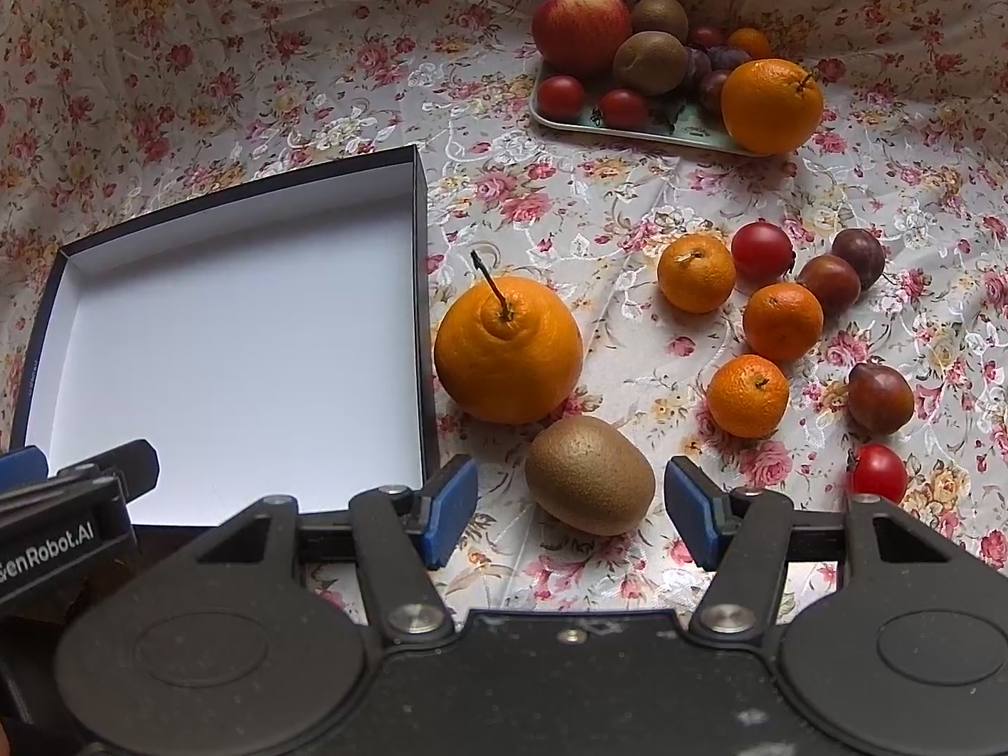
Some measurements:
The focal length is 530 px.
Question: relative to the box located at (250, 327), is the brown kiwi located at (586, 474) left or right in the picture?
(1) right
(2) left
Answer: (1)

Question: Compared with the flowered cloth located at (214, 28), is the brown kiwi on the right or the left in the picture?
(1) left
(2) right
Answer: (2)

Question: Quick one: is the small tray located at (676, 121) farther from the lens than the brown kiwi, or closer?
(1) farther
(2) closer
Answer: (1)

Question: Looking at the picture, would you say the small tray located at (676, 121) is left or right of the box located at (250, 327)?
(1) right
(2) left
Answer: (1)

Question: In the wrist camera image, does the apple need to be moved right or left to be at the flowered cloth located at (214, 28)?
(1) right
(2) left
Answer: (2)

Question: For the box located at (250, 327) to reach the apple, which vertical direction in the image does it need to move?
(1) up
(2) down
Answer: (1)

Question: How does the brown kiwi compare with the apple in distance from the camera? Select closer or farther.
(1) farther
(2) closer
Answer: (2)

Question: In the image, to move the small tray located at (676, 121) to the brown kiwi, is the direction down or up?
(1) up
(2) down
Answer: (2)

